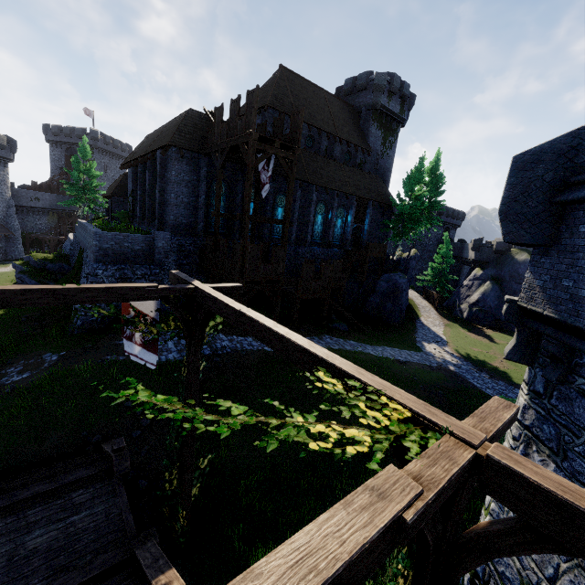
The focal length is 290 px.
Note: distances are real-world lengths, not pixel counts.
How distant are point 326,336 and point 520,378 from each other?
16.5 metres

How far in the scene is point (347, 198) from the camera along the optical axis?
30516mm

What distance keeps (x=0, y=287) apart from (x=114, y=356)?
387 inches

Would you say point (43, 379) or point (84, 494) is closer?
point (84, 494)

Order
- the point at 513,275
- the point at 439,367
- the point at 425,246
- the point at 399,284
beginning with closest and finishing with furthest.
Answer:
the point at 439,367 < the point at 399,284 < the point at 513,275 < the point at 425,246

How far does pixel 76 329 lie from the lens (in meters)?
16.9

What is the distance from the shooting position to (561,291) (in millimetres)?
5387

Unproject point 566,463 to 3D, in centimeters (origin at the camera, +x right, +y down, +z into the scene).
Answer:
(500, 313, 534)

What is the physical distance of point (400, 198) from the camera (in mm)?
33906

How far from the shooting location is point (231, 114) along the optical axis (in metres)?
17.3

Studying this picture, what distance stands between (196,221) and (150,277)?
5.45m

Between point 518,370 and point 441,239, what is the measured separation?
134ft

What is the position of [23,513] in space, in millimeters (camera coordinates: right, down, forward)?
(-6093, 4997, 6621)

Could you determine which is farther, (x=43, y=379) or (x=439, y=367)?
(x=439, y=367)

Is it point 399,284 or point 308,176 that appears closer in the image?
point 308,176

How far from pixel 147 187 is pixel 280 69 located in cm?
1811

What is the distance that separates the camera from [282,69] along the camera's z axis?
29.4m

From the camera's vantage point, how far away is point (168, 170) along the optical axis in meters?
20.8

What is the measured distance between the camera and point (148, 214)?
2408cm

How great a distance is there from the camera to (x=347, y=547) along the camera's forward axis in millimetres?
1490

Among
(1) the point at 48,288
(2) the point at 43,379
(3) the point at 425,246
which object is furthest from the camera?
(3) the point at 425,246

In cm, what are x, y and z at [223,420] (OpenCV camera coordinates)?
(-48, 88, 202)

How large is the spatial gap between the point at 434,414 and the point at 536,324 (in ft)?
16.2
